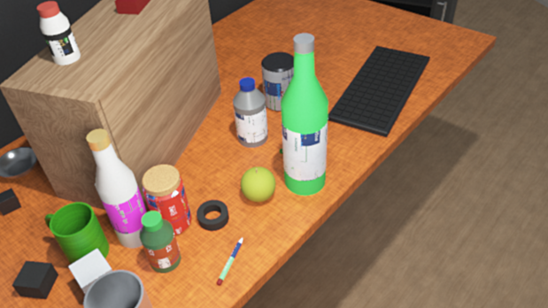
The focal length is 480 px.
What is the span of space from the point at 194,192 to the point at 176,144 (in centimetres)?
11.0

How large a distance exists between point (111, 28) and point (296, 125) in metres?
0.372

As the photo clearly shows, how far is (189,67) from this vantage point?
0.931 m

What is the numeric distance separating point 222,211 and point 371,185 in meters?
1.181

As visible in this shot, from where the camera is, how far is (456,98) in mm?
2280

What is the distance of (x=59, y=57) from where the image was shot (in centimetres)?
74.2

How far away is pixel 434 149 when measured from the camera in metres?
2.049

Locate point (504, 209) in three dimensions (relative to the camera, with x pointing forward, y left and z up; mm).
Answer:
(1809, -829, -199)

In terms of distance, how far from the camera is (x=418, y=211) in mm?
1816

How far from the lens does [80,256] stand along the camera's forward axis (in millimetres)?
756

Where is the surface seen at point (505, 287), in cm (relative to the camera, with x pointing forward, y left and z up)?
(158.7, -72.9, -42.0)

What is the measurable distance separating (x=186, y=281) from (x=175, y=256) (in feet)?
0.139

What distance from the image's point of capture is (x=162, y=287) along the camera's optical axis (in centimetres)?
75.5

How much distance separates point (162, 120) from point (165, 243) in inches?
9.68

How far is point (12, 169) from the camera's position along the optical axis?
37.70 inches

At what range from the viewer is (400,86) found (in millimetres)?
1072

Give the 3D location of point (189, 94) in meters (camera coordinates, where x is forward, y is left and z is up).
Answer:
(0.957, 0.170, 0.120)
